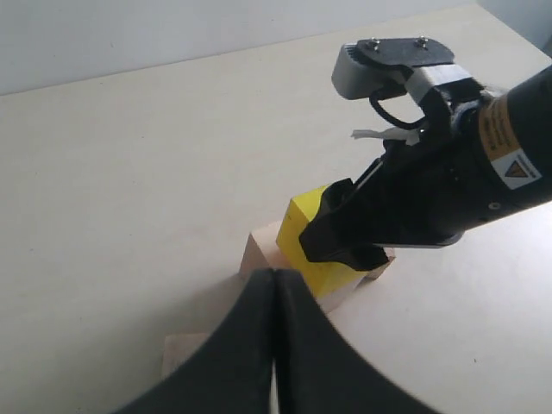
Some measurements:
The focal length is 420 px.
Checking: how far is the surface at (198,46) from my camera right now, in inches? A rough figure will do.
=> ~25 inches
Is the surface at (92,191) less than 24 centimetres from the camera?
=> nope
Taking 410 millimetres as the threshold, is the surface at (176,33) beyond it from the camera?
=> yep
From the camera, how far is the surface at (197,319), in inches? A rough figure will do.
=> ~16 inches
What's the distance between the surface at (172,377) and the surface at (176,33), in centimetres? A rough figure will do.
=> ~60 centimetres
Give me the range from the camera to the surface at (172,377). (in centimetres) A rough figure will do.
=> ~7 centimetres
